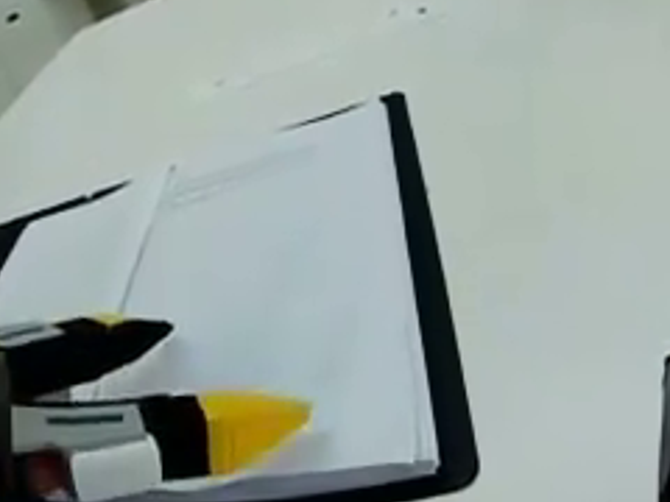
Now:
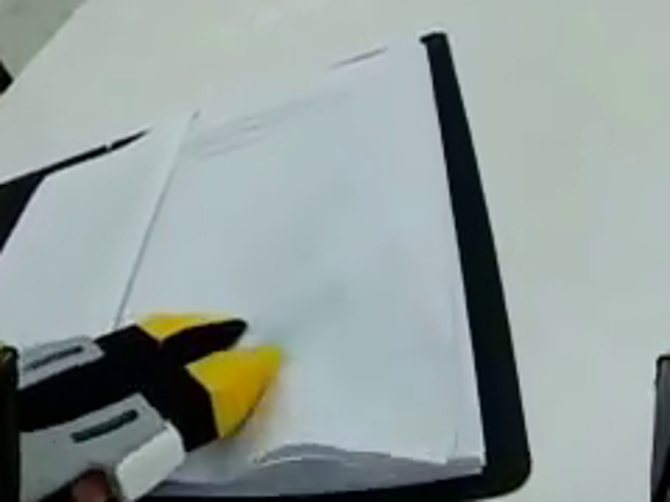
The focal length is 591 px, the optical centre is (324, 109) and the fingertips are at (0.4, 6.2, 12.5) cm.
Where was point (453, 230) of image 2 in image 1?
[408, 267]
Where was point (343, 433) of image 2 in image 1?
[311, 444]
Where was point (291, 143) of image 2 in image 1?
[263, 195]
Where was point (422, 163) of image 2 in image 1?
[381, 212]
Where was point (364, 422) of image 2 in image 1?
[330, 434]
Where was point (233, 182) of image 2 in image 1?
[209, 231]
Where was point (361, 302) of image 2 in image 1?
[327, 334]
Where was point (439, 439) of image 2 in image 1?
[397, 444]
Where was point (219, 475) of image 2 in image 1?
[194, 485]
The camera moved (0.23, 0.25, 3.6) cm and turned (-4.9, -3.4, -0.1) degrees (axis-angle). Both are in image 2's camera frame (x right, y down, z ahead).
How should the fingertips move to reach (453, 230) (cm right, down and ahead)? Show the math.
Same point in image 1: (408, 267)
Lens distortion: too large to triangulate
Estimated depth: about 26.3 cm
Right of the camera: about 6.0 cm
Down from the camera: about 5.5 cm
From the fingertips = (right, down, depth) - fingertips = (6.0, 5.5, 26.3) - (0.4, 6.2, 12.5) = (5.6, -0.7, 13.8) cm
Between the fingers? no
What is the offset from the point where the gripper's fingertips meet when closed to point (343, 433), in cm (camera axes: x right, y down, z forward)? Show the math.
Same point in image 1: (311, 444)
Lens distortion: too large to triangulate
Estimated depth: about 19.4 cm
Right of the camera: about 0.7 cm
Down from the camera: about 11.9 cm
From the fingertips = (right, down, depth) - fingertips = (0.7, 11.9, 19.4) - (0.4, 6.2, 12.5) = (0.3, 5.7, 6.9) cm
Between the fingers? no
